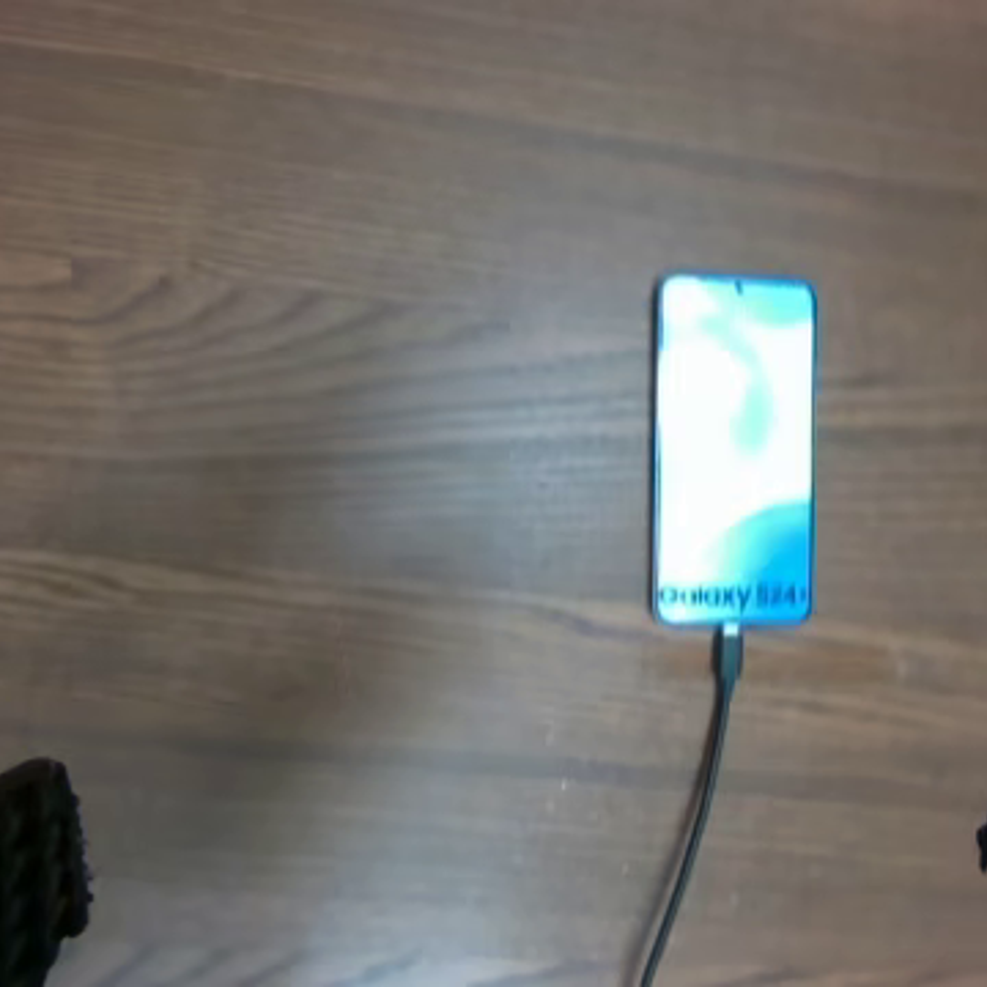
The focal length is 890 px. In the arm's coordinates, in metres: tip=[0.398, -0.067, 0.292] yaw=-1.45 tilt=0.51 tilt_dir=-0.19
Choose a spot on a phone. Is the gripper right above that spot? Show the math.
Phone: pixel (733, 516)
Where the gripper would land: (393, 589)
Gap right in the picture ≈ 0.151 m
Gap up in the picture ≈ 0.034 m
Picture right, in the arm's axes = (cos(yaw), sin(yaw)) = (cos(-1.45), sin(-1.45)) = (0.121, -0.993)
Picture up, in the arm's axes = (-sin(yaw), cos(yaw)) = (0.993, 0.121)
Move = gap right × picture right + gap up × picture up = 0.151 × (0.121, -0.993) + 0.034 × (0.993, 0.121) = (0.052, -0.146) m
Goal = tip + move = (0.398, -0.067) + (0.052, -0.146) = (0.450, -0.213) m
Length of the move = √(0.052² + (-0.146)²) = 0.155 m
Lined up (within 0.02 m)? 0.155 ≥ 0.02, so no
